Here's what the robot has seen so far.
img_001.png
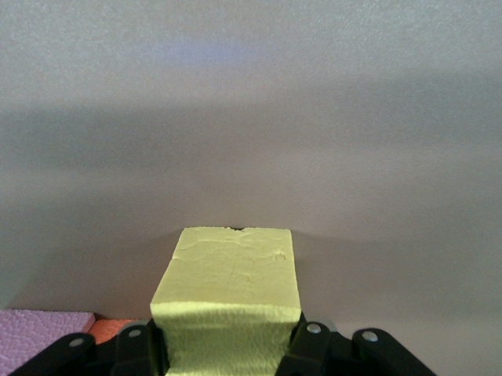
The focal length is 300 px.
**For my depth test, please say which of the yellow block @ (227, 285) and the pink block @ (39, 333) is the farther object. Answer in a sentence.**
That's the pink block.

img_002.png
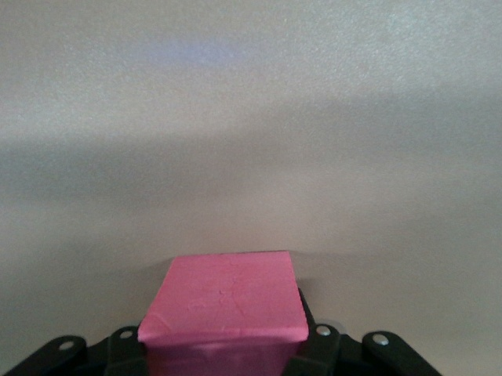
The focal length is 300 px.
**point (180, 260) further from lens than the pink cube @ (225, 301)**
yes

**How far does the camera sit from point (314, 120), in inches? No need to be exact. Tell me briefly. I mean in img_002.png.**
Close to 6 inches.

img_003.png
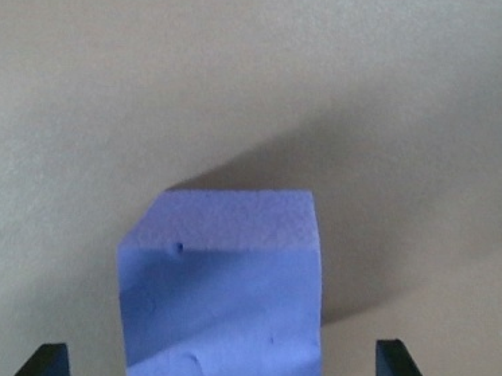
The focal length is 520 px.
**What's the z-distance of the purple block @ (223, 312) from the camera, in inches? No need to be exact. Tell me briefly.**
Close to 6 inches.

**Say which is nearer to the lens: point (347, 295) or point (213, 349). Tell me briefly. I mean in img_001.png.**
Point (213, 349).

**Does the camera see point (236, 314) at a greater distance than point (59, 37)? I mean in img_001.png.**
no

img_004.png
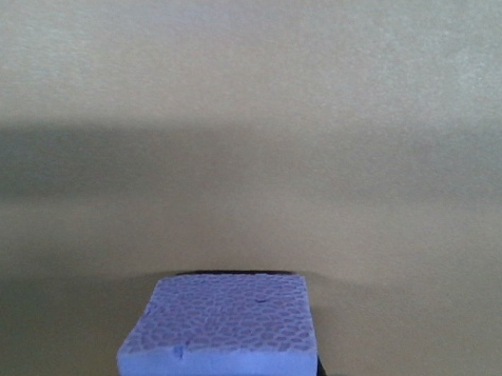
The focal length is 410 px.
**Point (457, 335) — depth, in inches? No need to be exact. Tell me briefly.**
Looks like 7 inches.

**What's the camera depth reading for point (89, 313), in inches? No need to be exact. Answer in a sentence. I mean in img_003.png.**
Point (89, 313) sits about 9 inches away.

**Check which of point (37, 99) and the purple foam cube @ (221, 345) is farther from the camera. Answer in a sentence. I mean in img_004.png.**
Point (37, 99) is deeper.

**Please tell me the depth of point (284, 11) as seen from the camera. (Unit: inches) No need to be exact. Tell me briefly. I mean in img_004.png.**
Somewhere near 6 inches.

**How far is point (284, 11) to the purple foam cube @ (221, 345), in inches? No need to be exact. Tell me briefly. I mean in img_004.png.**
Approximately 5 inches.

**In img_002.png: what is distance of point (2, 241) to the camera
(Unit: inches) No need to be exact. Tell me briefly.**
Approximately 6 inches.

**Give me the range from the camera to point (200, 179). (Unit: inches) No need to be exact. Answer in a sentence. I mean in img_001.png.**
I'd say 6 inches.

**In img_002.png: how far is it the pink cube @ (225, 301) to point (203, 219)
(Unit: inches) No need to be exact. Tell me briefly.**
Looks like 2 inches.

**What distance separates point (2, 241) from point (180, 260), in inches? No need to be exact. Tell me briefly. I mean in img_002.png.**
Around 4 inches, point to point.

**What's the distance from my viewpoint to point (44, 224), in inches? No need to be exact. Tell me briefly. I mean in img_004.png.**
Approximately 7 inches.

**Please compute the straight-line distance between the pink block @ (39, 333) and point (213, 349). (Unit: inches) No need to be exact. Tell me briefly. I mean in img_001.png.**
About 5 inches apart.

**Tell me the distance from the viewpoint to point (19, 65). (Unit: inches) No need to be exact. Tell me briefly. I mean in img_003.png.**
8 inches, roughly.

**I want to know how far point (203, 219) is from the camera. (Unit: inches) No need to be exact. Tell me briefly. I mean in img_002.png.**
Somewhere near 6 inches.

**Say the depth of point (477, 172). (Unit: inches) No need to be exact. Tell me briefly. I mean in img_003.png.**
Roughly 8 inches from the viewpoint.

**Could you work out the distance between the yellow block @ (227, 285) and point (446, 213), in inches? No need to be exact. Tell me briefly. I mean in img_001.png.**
Just about 5 inches.

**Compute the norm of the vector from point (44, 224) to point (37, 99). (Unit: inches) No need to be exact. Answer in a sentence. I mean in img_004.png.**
It's about 2 inches.

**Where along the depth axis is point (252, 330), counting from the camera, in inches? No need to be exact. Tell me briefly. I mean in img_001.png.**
About 5 inches from the camera.

